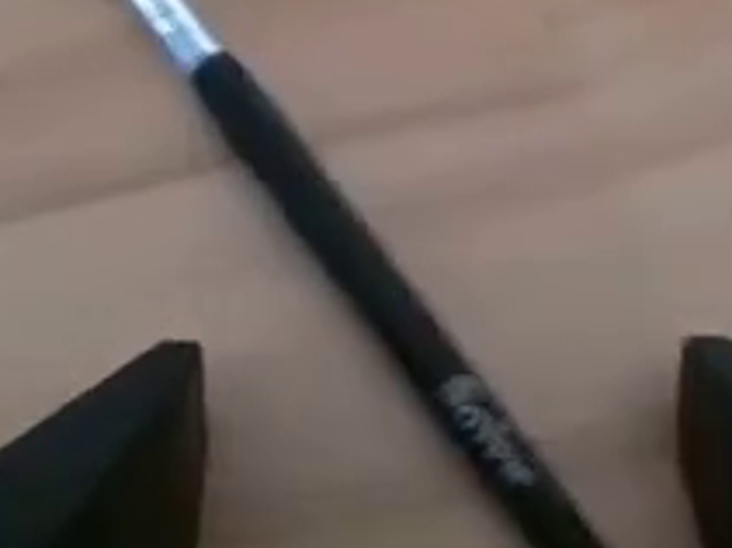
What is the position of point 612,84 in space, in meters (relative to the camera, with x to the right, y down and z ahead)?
(0.028, -0.021, 0.125)

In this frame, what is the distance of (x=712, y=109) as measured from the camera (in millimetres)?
124

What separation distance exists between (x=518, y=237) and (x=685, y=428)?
0.084 feet

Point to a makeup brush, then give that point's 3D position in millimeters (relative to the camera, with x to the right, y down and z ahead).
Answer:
[341,268], at (-3, -1, 115)

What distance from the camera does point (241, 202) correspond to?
119 mm

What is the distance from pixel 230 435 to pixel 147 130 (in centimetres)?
3.5

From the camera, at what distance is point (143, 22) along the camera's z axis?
12.7 cm

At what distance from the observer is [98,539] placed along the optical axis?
75 mm

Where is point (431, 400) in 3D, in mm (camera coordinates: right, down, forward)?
(6, 12, 111)

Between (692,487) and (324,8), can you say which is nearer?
(692,487)

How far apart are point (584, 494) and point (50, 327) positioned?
2.18 inches

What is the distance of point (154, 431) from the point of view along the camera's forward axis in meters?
0.09

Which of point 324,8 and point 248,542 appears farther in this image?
point 324,8

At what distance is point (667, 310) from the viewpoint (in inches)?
4.57

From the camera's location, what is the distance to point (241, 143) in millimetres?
120

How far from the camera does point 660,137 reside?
12.3 cm

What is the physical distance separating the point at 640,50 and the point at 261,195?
0.05 meters
